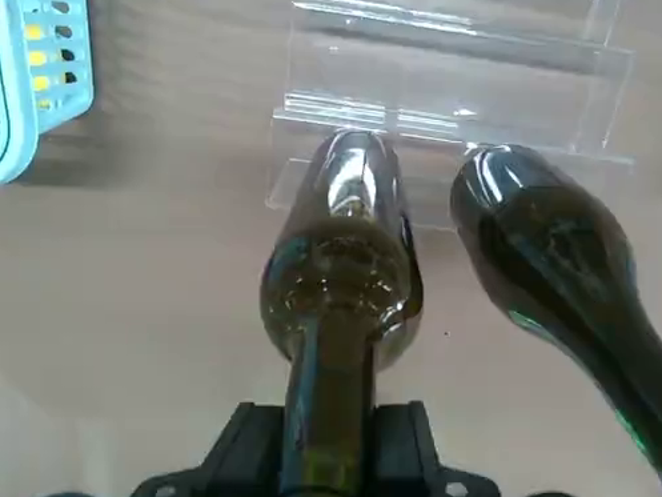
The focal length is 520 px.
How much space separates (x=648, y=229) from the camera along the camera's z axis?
56.5cm

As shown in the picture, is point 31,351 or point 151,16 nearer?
point 151,16

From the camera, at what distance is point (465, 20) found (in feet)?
1.631

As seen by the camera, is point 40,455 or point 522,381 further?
point 40,455

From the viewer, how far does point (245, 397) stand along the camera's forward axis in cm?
68.5

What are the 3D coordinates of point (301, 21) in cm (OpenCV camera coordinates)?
(-2.8, -22.0, 50.8)

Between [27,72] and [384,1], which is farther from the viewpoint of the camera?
[384,1]

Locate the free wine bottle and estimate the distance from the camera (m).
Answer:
[558,253], 0.253 m

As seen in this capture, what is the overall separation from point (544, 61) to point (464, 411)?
1.446 ft

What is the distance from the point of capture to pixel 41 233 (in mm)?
612

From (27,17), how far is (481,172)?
36.3 centimetres

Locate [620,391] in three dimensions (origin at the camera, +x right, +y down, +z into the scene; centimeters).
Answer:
(10.9, 5.4, 18.5)

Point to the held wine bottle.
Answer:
[341,277]

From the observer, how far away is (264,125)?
0.548m

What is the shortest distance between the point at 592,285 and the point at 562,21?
36.8cm

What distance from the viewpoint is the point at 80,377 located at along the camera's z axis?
68.9 cm

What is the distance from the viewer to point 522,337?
627mm

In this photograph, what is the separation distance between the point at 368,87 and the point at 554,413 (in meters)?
0.490

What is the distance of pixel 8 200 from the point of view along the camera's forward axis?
599 millimetres
